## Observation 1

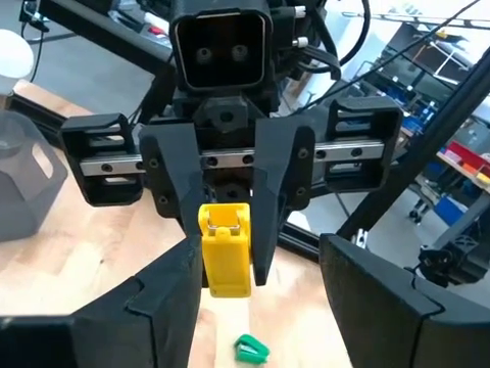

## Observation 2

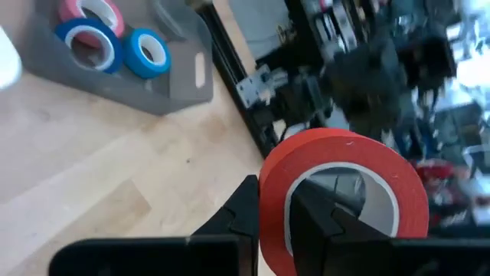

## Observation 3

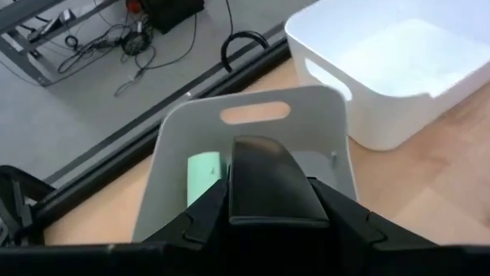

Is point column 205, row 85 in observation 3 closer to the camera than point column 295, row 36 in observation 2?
No.
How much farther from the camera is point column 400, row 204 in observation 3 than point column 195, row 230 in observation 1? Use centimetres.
7.1cm.
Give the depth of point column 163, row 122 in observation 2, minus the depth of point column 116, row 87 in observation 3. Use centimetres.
-151.6cm.
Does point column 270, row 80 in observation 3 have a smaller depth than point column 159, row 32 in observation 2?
Yes.
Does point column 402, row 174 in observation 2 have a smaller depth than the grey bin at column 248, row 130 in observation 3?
Yes.
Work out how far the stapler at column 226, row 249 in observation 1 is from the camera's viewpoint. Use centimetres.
11.0cm.
